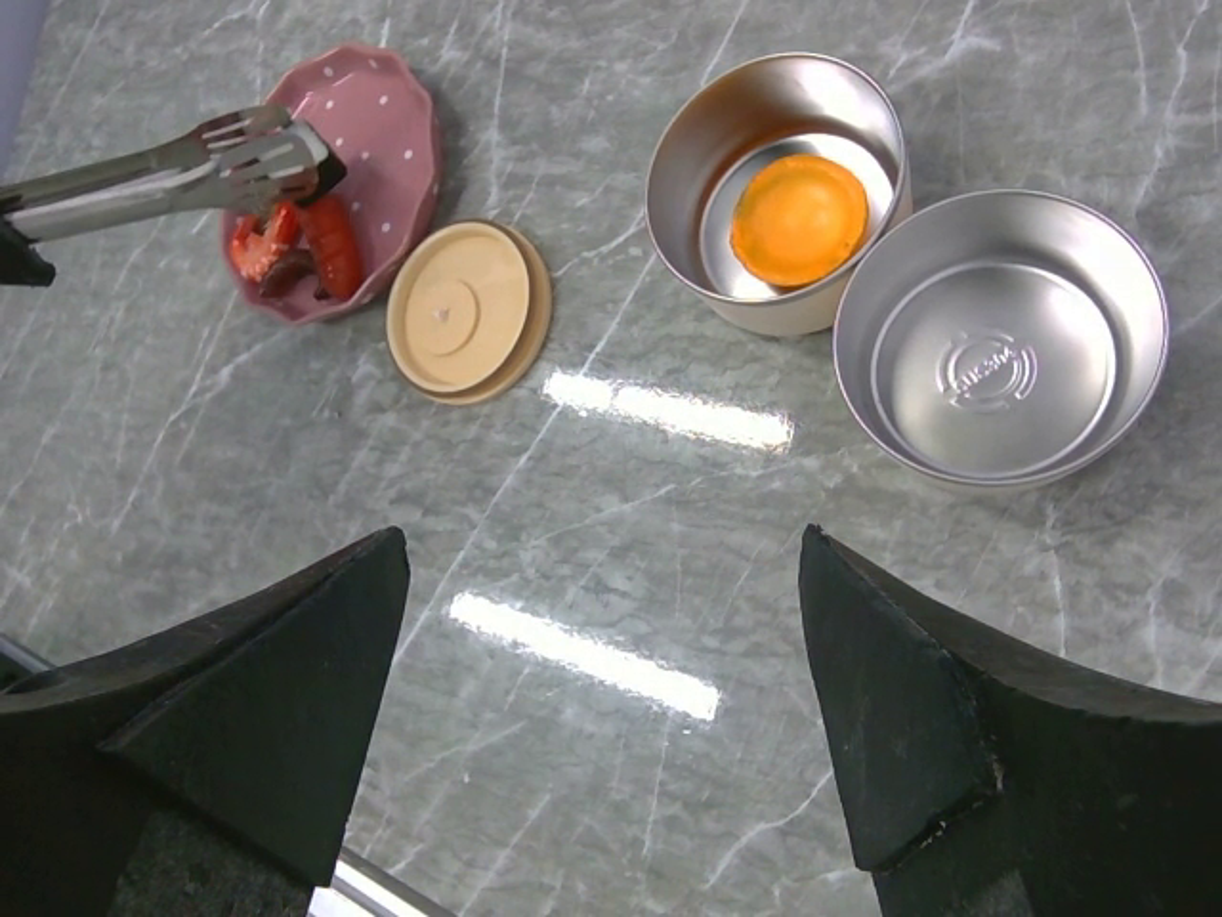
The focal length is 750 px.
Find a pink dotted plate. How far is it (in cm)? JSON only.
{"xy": [358, 94], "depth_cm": 51.9}
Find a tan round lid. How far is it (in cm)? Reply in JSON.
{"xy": [461, 295], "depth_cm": 45.5}
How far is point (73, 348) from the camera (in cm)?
64.2
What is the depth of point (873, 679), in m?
0.102
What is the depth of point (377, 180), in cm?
50.0
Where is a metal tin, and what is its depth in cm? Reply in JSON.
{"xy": [999, 344], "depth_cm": 33.1}
